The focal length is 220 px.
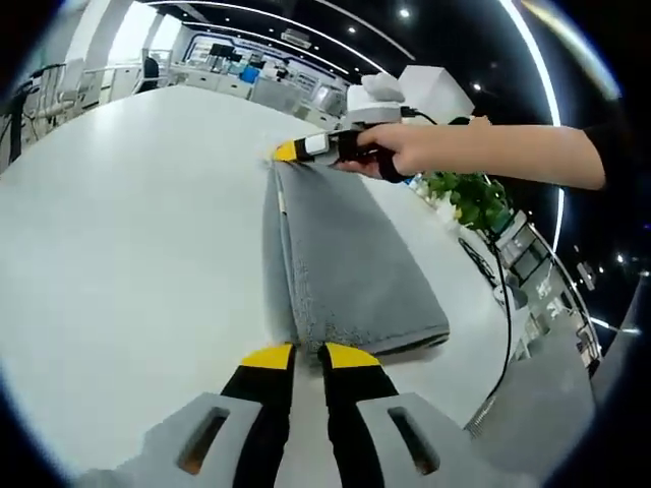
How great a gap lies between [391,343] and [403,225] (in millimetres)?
340

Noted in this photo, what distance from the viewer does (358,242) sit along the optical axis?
20.6 centimetres

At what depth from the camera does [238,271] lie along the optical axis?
0.496 feet

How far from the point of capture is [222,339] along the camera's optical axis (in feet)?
0.36

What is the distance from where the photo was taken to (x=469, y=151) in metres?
0.15

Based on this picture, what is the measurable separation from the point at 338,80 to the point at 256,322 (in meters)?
7.28

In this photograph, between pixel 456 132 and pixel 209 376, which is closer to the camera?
pixel 209 376

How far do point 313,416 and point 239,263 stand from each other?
0.12 metres

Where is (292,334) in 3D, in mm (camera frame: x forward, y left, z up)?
(131, 16, -56)

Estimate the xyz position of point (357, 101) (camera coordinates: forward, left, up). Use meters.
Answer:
(0.214, -0.048, 0.177)

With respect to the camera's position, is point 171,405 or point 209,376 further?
point 209,376

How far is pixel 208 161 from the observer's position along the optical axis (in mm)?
243

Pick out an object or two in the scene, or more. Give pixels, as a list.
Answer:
- white table (122, 254)

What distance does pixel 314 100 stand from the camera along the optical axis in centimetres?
319.1

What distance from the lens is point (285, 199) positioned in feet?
0.72

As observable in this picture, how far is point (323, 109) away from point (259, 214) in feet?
11.37

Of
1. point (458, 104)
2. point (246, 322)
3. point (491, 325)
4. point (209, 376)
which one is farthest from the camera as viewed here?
point (458, 104)

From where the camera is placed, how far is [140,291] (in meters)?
0.10
